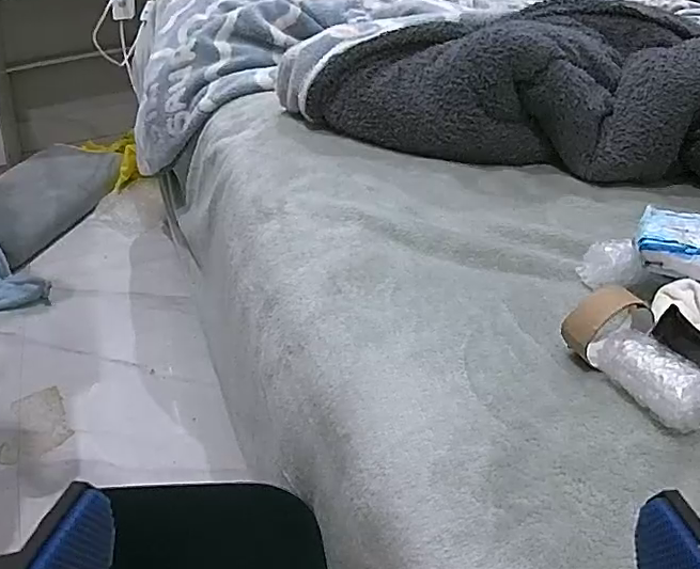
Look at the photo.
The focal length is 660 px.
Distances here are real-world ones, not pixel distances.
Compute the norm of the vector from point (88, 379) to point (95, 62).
1135 millimetres.
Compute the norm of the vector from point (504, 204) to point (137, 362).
735 millimetres.
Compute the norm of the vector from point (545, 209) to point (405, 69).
201 millimetres.
